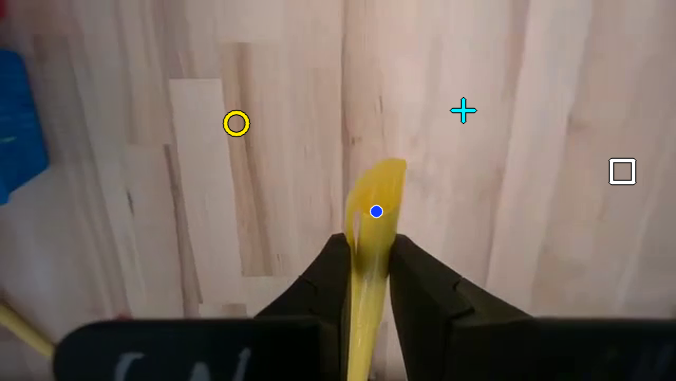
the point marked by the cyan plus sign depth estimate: 11 in.
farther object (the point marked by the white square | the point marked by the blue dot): The point marked by the white square.
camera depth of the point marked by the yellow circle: 11 in.
